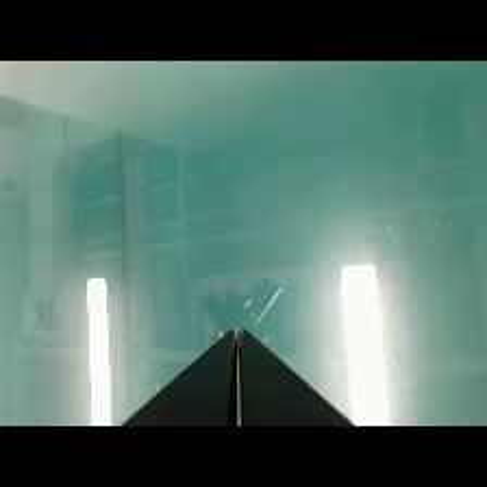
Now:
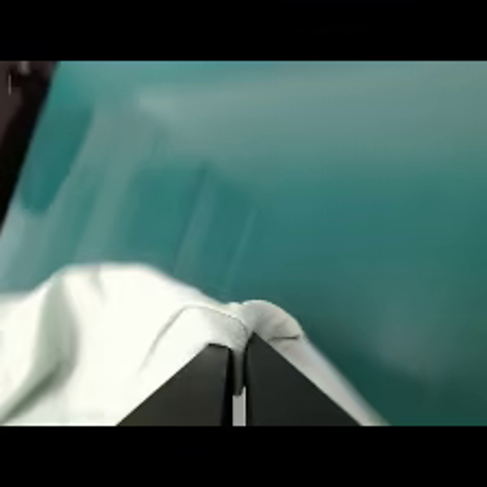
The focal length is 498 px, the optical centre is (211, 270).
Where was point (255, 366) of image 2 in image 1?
on the gripper
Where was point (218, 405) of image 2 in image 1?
on the gripper
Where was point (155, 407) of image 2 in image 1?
on the gripper
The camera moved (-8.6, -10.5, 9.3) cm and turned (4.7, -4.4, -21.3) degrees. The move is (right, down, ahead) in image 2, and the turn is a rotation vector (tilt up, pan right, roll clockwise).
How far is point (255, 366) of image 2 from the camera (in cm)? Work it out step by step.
Same point in image 1: it moves with the camera, so can't triangulate
Depth ~ 14.0 cm
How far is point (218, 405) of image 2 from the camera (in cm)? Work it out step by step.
Same point in image 1: it moves with the camera, so can't triangulate
Depth ~ 11.2 cm
